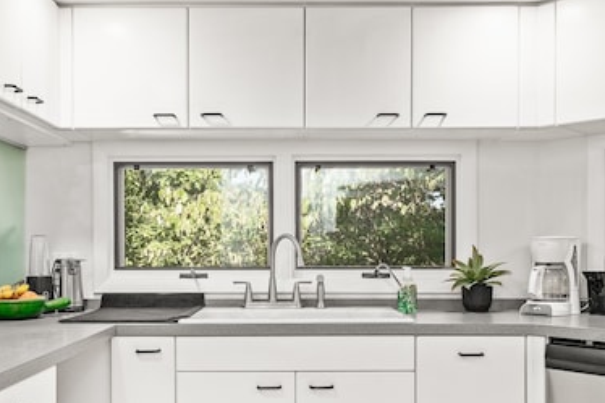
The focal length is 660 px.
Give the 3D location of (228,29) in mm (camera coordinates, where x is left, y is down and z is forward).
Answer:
(301, -696, 2742)

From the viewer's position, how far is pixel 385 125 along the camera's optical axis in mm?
2737

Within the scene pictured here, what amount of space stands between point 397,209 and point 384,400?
1047 mm

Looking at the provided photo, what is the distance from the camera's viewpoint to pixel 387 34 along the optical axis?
2.75 metres

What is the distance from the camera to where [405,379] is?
234cm

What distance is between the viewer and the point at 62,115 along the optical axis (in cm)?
271

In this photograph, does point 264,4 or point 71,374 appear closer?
point 71,374

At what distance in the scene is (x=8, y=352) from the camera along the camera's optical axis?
1712mm

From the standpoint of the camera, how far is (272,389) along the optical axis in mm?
2327

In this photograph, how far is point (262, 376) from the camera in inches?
91.8

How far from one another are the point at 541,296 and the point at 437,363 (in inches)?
25.8

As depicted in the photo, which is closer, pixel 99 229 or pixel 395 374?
pixel 395 374

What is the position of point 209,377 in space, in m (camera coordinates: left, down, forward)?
(0.34, 0.64, 2.33)

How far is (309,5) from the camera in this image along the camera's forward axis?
2763 mm

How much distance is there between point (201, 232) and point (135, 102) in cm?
70

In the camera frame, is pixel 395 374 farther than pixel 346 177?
No

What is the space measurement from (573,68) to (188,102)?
1534mm

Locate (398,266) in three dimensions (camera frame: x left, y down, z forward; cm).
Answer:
(-45, 31, 308)

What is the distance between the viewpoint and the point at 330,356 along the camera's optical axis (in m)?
2.35

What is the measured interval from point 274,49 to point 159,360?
132 cm

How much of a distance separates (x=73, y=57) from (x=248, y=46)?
72 cm
